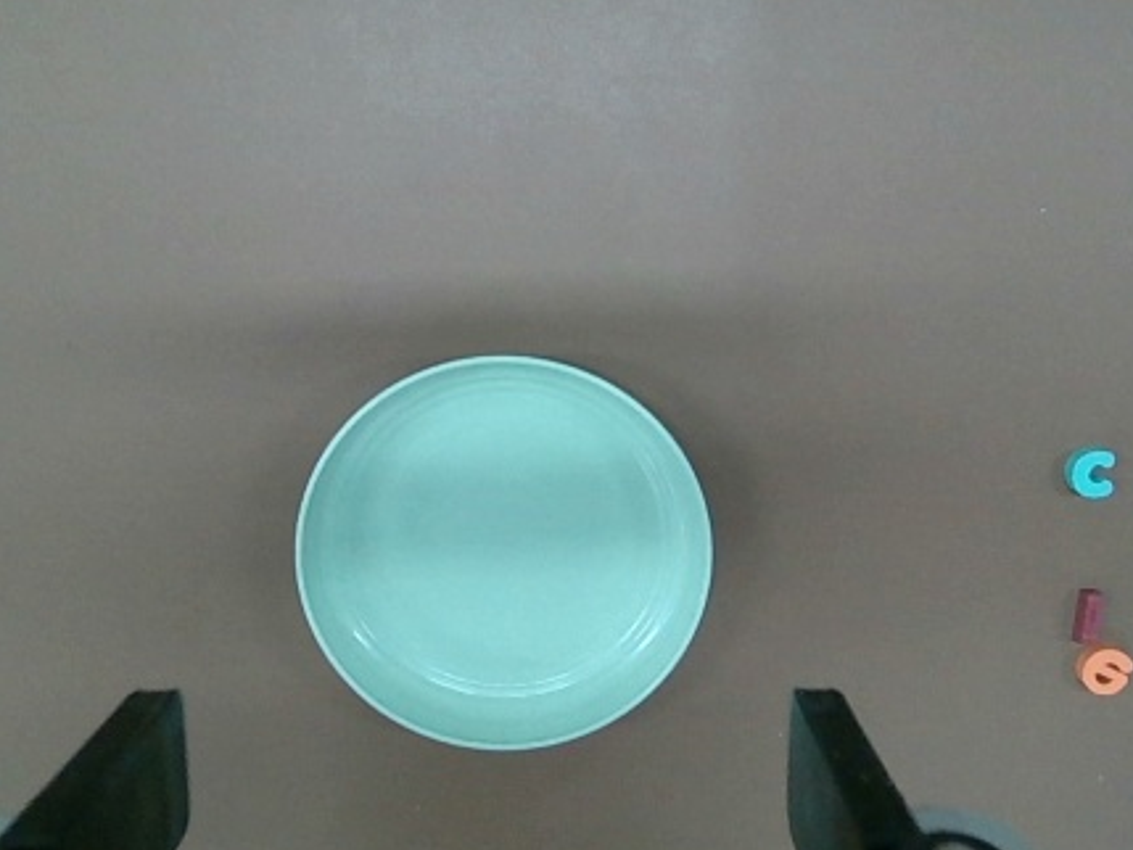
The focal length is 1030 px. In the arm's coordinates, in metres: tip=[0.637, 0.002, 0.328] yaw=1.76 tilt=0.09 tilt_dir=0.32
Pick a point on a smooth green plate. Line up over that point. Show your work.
Smooth green plate: pixel (503, 550)
Going straight down, the gripper lands at: (525, 329)
Offset right in the picture: about -0.014 m
Offset up in the picture: about -0.108 m
Picture right, in the arm's axes = (cos(yaw), sin(yaw)) = (cos(1.76), sin(1.76)) = (-0.188, 0.982)
Picture up, in the arm's axes = (-sin(yaw), cos(yaw)) = (-0.982, -0.188)
Move = offset right * picture right + offset up * picture up = -0.014 * (-0.188, 0.982) + (-0.108) * (-0.982, -0.188) = (0.109, 0.007) m
Target = tip + move = (0.637, 0.002) + (0.109, 0.007) = (0.746, 0.009) m
Length of the move = sqrt(0.109^2 + 0.007^2) = 0.109 m
Lined up to begin with (within 0.02 m)? 0.109 >= 0.02, so no
